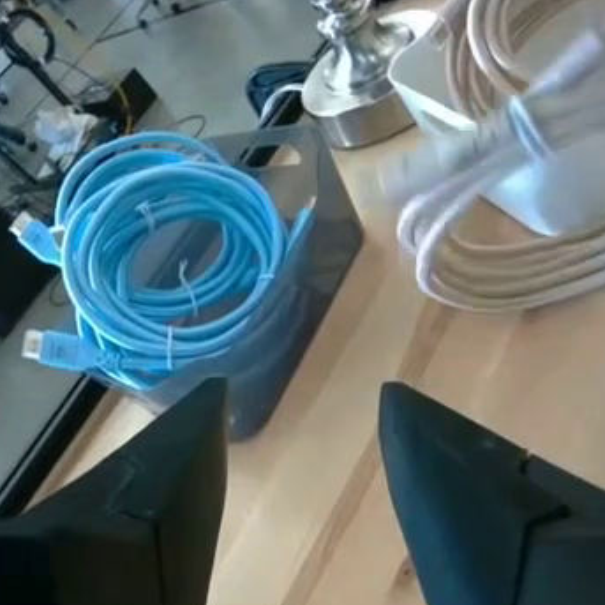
Q: left or right of the jaws: the coil at x=600, y=179
A: right
Q: how far ahead along the gripper direction is the coil at x=600, y=179
(Unit: mm)
A: roughly 183 mm
